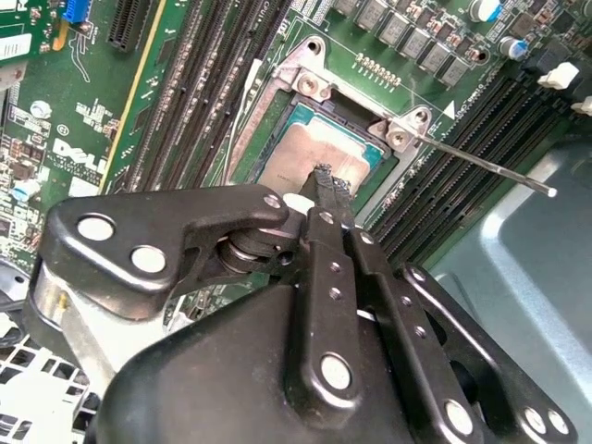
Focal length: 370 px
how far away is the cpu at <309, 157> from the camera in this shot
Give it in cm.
16.5 cm
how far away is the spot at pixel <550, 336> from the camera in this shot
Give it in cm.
13.7 cm
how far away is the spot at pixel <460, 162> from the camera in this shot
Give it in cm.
17.0 cm
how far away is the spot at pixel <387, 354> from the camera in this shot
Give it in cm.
8.2 cm
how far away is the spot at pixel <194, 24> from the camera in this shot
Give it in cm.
14.2 cm
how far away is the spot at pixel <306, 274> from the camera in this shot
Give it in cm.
8.4 cm
